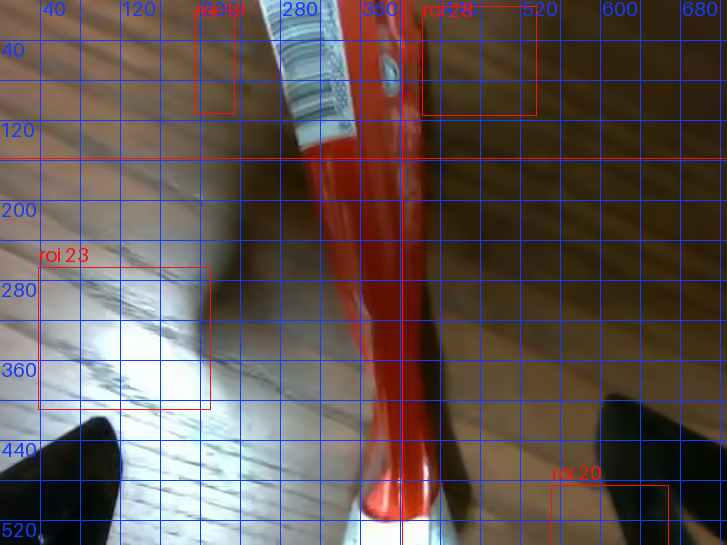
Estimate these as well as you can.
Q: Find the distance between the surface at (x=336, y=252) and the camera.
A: 4.3 inches
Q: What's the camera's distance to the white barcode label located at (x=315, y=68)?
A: 3.9 inches
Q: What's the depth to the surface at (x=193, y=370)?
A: 4.8 inches
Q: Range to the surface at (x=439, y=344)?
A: 4.9 inches
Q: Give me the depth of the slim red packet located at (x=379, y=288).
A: 4.3 inches
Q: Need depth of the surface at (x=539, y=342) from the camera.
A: 5.0 inches
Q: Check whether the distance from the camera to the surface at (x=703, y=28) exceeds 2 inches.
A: yes
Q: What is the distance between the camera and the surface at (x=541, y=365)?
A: 5.1 inches
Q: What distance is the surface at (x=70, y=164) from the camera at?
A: 4.3 inches
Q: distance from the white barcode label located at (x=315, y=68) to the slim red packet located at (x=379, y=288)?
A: 1.9 inches
